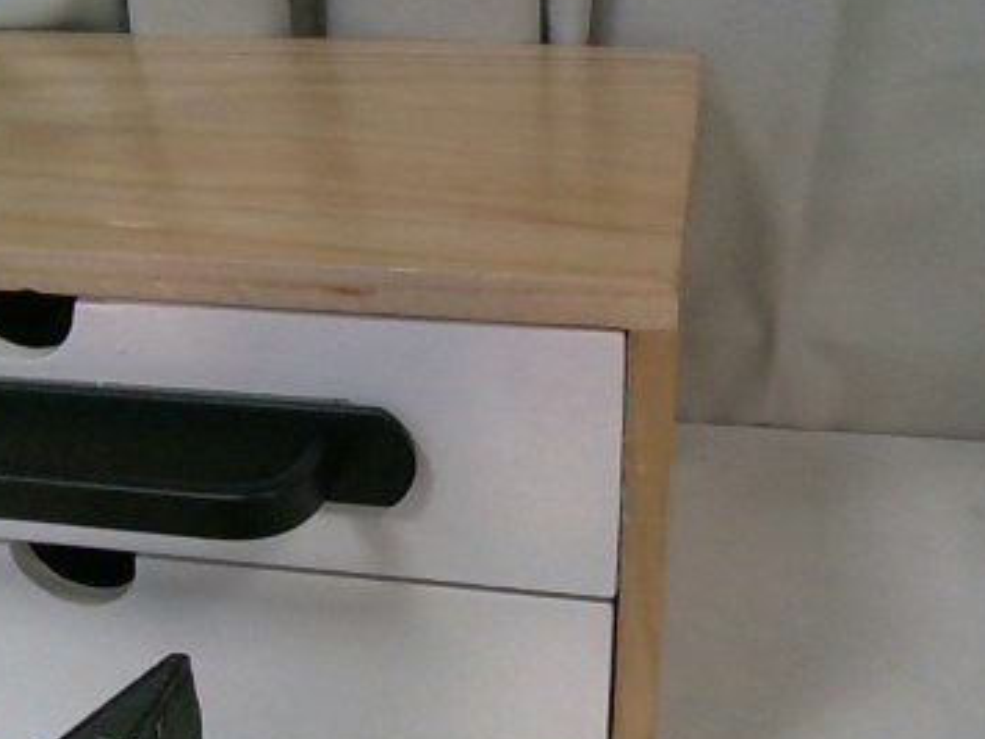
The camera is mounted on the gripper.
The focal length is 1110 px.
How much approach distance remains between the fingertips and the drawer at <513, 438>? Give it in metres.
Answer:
Looks like 0.164 metres.
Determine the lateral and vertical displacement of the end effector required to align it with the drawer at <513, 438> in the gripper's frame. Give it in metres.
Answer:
Go 0.015 metres left and 0.071 metres down.
